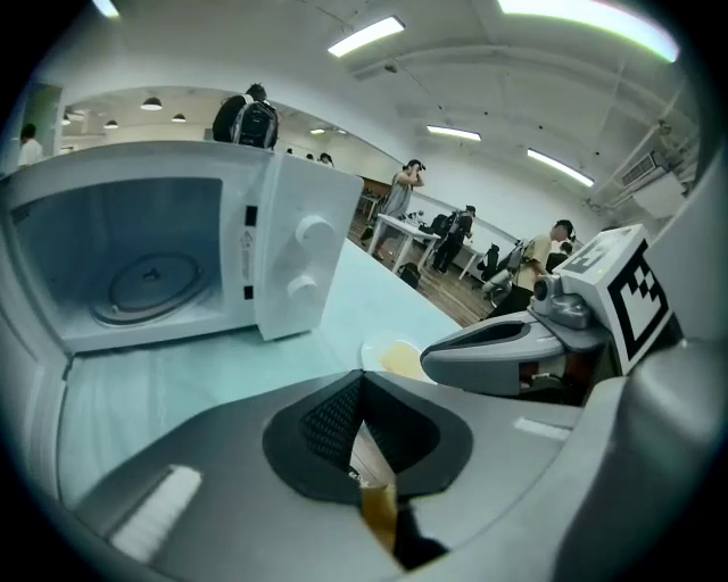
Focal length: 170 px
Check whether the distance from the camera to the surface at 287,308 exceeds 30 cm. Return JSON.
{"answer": false}

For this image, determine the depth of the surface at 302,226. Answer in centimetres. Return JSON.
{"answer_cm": 15.8}

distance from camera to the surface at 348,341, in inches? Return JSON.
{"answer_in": 12.0}

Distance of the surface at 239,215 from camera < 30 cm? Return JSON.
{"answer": true}

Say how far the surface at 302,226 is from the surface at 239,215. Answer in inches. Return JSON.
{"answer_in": 2.6}

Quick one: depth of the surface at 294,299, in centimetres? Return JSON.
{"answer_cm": 20.3}

